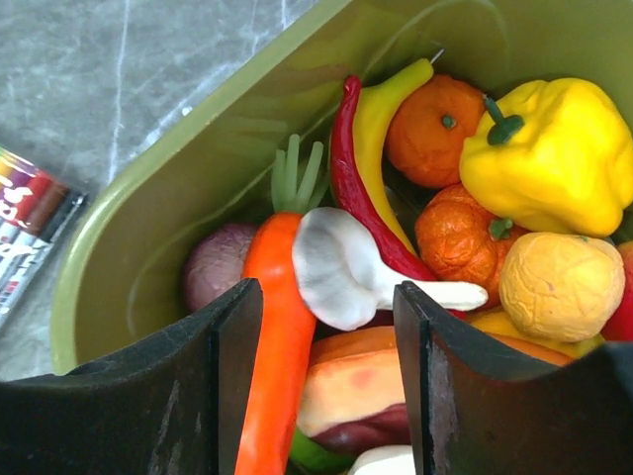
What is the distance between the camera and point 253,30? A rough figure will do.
33 centimeters
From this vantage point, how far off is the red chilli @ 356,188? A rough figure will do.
24 centimeters
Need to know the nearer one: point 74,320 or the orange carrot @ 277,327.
point 74,320
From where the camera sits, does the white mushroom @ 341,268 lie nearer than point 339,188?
yes
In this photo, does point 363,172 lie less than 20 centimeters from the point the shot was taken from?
no
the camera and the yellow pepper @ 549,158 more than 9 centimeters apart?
yes
